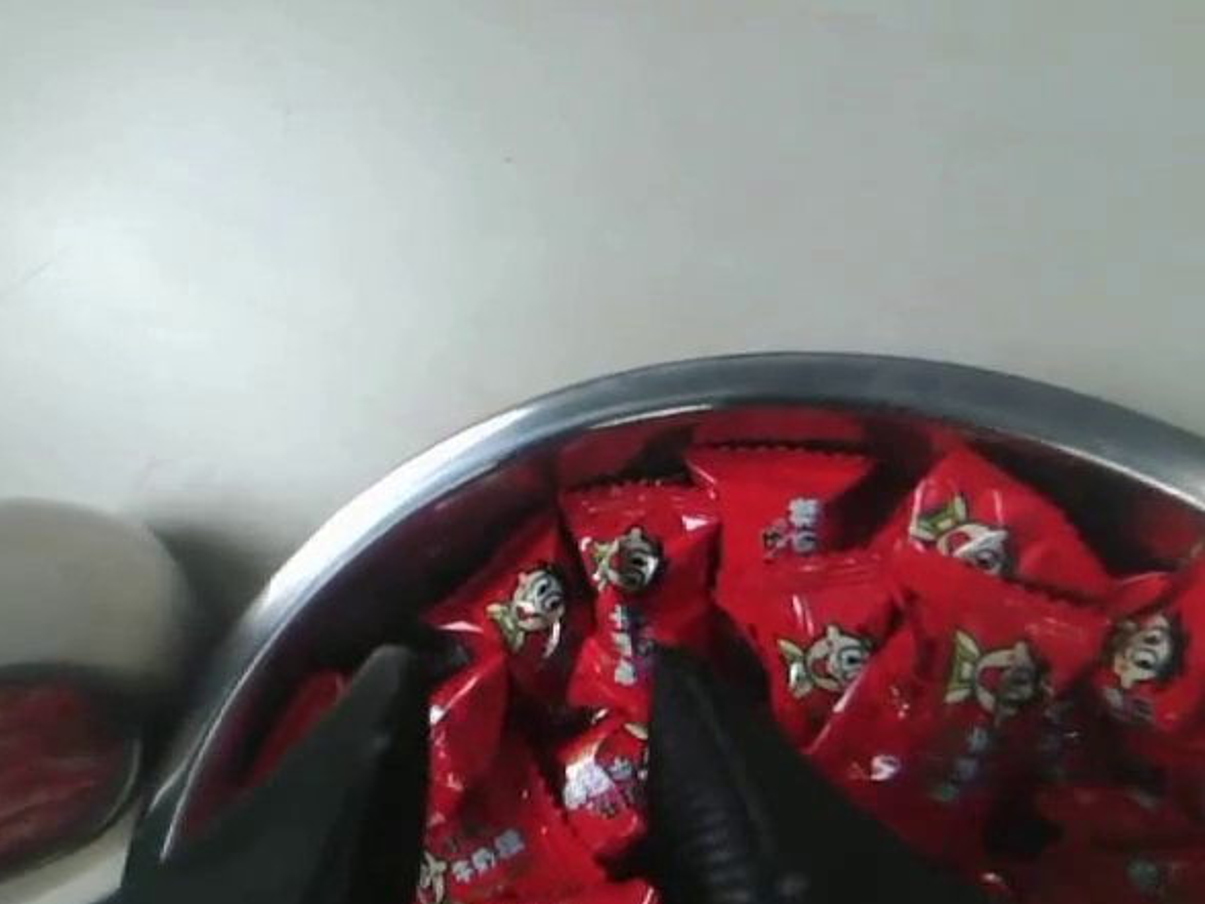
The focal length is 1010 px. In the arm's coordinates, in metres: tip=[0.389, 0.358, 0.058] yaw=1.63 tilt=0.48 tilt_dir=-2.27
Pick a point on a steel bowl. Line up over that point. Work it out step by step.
Steel bowl: pixel (1126, 472)
Where the gripper would land: (632, 641)
Gap right in the picture ≈ 0.067 m
Gap up in the picture ≈ 0.030 m
Picture right, in the arm's axes = (cos(yaw), sin(yaw)) = (cos(1.63), sin(1.63)) = (-0.059, 0.998)
Picture up, in the arm's axes = (-sin(yaw), cos(yaw)) = (-0.998, -0.059)
Move = gap right · picture right + gap up · picture up = 0.067 · (-0.059, 0.998) + 0.030 · (-0.998, -0.059) = (-0.034, 0.065) m
New position = tip + move = (0.389, 0.358) + (-0.034, 0.065) = (0.355, 0.423) m
Distance to move = √((-0.034)² + 0.065²) = 0.073 m
Lined up before the move (within 0.02 m)? 0.073 ≥ 0.02, so no
